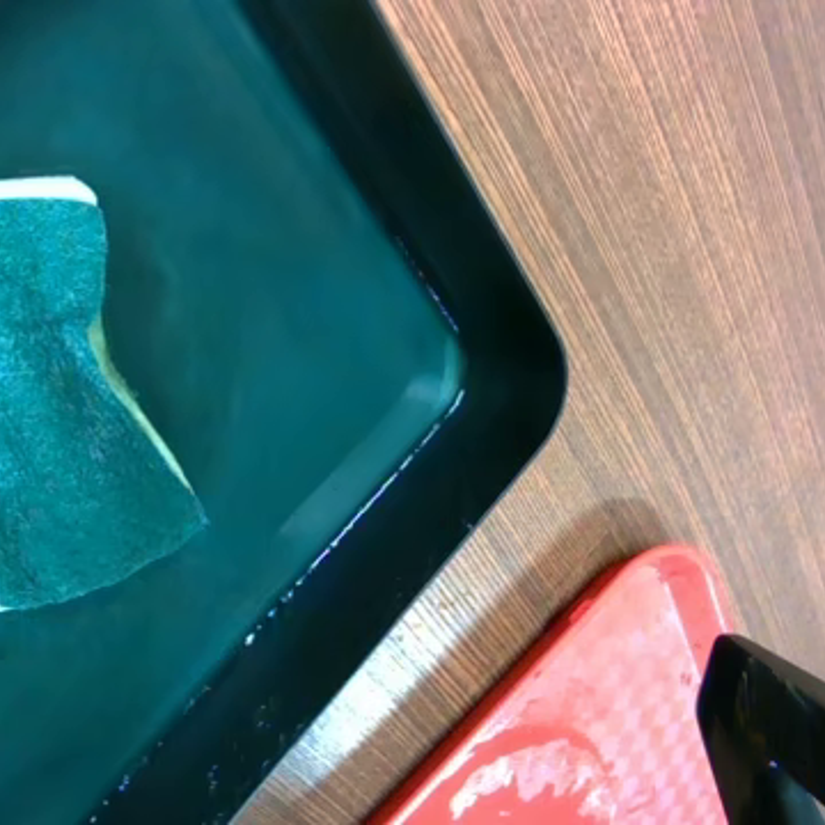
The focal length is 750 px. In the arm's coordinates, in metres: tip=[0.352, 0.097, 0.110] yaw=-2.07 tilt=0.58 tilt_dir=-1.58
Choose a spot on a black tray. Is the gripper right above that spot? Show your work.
Black tray: pixel (503, 342)
Where the gripper would land: (131, 493)
Error right in the image: about 0.121 m
Error up in the image: about 0.028 m
Image right, in the arm's axes = (cos(yaw), sin(yaw)) = (cos(-2.07), sin(-2.07)) = (-0.479, -0.878)
Image up, in the arm's axes = (-sin(yaw), cos(yaw)) = (0.878, -0.479)
Move = error right * image right + error up * image up = 0.121 * (-0.479, -0.878) + 0.028 * (0.878, -0.479) = (-0.033, -0.120) m
Target = tip + move = (0.352, 0.097) + (-0.033, -0.120) = (0.319, -0.023) m
Length of the move = sqrt((-0.033)^2 + (-0.120)^2) = 0.124 m
Lined up (within 0.02 m)? 0.124 >= 0.02, so no
